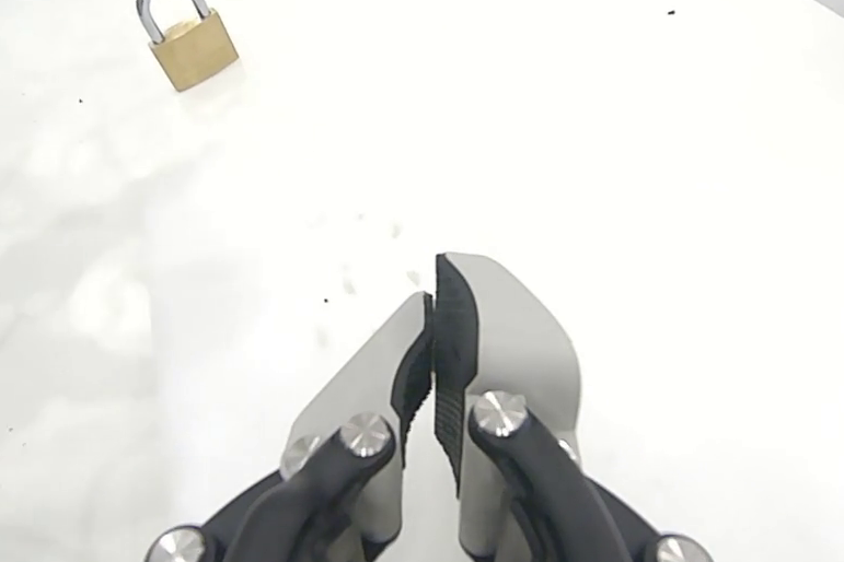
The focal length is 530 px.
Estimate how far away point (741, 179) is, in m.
0.243
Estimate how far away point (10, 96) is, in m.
0.357
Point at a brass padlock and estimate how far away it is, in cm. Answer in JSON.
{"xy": [194, 49], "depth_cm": 31.1}
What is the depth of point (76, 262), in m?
0.273
